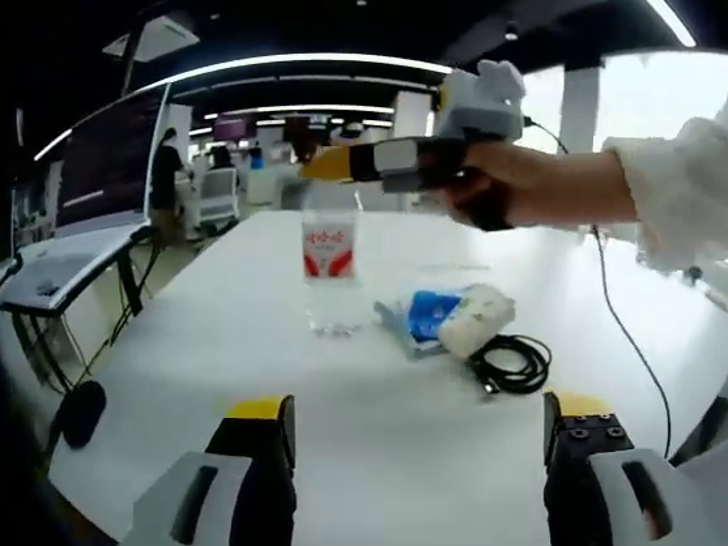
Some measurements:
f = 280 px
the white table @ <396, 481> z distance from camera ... 179 millimetres.
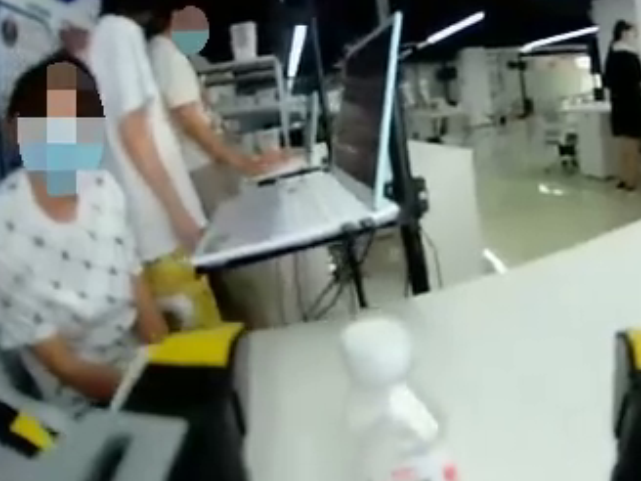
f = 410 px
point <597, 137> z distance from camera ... 3218 millimetres.
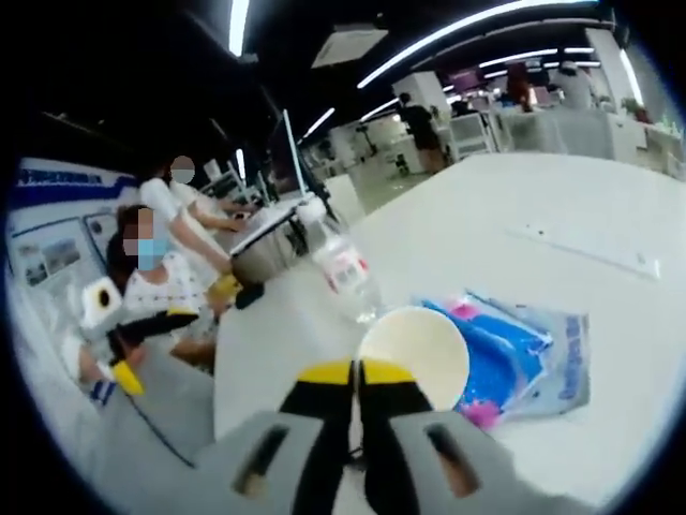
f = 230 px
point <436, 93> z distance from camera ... 4273 millimetres.
